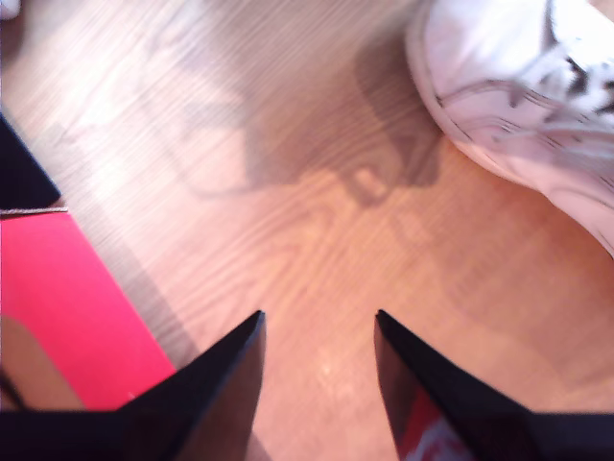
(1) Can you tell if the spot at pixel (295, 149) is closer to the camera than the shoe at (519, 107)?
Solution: No
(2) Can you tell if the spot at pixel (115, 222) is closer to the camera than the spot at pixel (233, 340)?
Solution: No
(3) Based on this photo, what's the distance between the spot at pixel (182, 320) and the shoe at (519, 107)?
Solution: 23.1cm
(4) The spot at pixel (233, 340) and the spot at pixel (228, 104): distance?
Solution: 19.9cm
